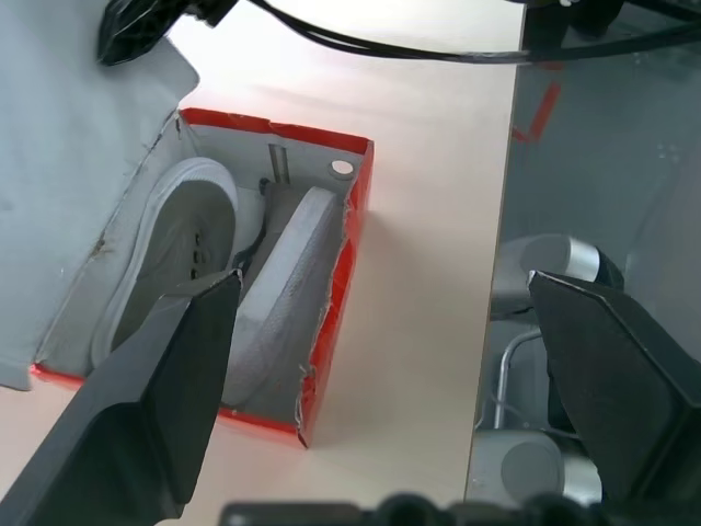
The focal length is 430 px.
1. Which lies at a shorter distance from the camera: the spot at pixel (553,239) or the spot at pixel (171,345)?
spot at pixel (171,345)
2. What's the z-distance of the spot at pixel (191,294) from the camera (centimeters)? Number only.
8.0
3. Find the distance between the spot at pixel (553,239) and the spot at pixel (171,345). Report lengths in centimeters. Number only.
47.3
